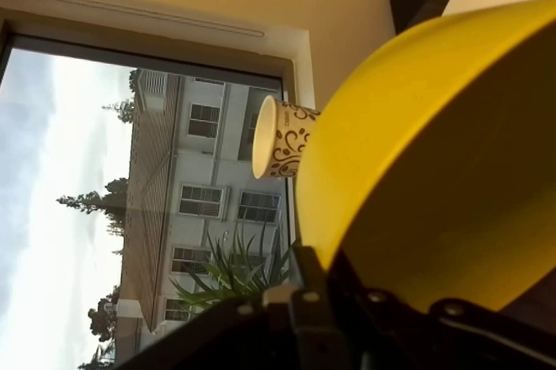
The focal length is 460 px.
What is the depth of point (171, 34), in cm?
148.4
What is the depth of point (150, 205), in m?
1.46
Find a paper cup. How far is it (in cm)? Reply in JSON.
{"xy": [286, 122], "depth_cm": 45.5}
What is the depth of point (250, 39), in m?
1.50
